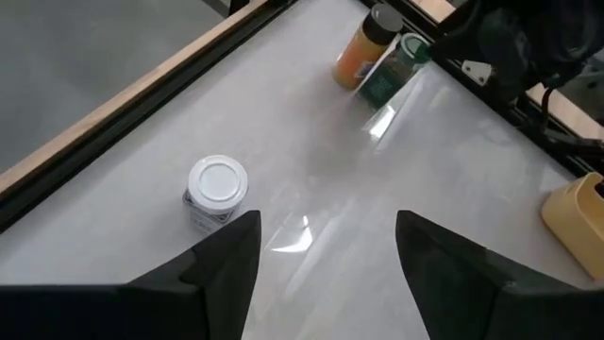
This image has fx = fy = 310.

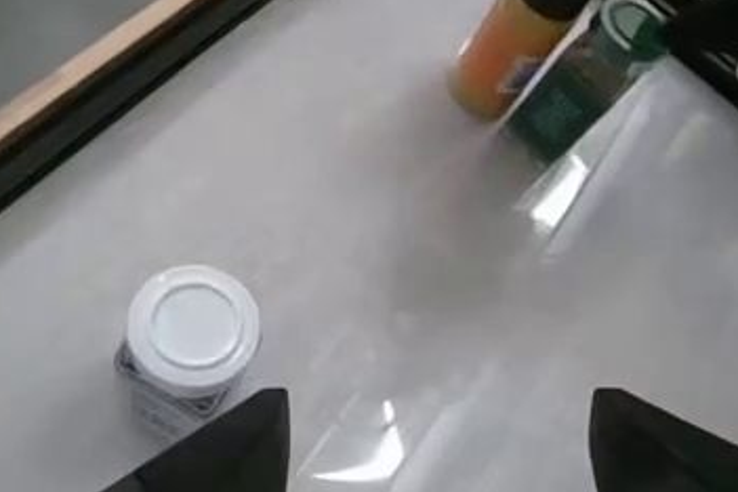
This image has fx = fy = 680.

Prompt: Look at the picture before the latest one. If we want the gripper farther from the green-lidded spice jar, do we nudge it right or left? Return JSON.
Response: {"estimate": "left"}

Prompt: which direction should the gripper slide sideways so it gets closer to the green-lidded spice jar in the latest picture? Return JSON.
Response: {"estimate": "right"}

